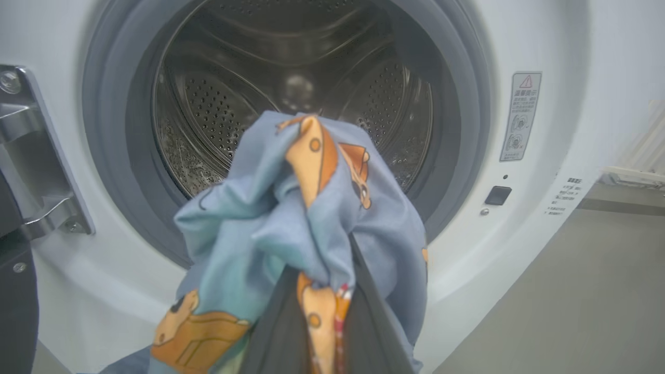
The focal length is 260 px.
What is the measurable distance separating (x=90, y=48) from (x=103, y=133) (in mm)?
58

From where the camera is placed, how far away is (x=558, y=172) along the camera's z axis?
23.8cm

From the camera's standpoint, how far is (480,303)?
0.347 meters

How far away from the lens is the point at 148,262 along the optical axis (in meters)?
0.247

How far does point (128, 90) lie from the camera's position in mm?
167

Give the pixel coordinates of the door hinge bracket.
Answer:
(36, 155)

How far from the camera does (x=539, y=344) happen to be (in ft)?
1.931

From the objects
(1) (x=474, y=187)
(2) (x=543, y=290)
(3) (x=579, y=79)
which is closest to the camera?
(3) (x=579, y=79)

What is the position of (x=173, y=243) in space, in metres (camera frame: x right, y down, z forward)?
(-0.150, 0.062, 0.240)

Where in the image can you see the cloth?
[291,217]

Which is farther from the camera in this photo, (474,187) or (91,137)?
(474,187)

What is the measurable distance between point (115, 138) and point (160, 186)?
8.0 cm

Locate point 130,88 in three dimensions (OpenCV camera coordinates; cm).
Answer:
(-13.5, -6.1, 16.7)

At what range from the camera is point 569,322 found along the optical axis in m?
0.651

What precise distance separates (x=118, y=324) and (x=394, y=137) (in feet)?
1.883

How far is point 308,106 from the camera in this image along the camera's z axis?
1.791 ft

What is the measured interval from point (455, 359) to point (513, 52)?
24.00 inches

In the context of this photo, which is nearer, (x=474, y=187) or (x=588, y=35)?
(x=588, y=35)

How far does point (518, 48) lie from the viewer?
188mm
